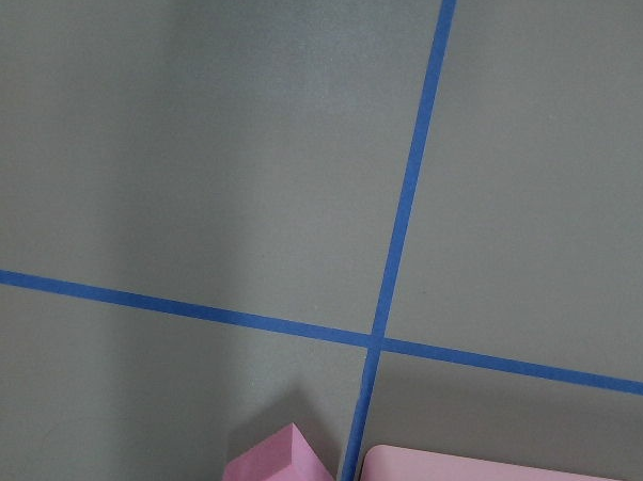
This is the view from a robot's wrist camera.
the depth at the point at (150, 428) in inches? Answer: 14.5
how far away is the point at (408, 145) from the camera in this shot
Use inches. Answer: 13.9
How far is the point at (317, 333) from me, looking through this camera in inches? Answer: 14.4
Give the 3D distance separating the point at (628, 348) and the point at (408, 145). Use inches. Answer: 9.1
